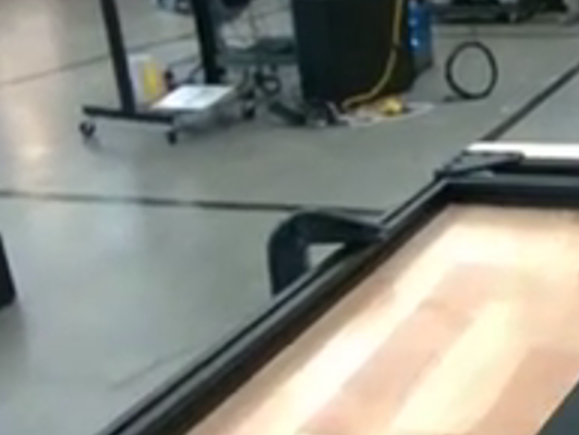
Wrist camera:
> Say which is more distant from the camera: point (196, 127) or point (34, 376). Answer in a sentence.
Point (196, 127) is the more distant one.
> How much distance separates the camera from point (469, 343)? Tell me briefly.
About 1.8 feet.
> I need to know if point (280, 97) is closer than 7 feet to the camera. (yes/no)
No
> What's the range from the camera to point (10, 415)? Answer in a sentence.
The camera is 7.7 feet from point (10, 415).
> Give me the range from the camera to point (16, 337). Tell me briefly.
Estimated at 8.9 feet.
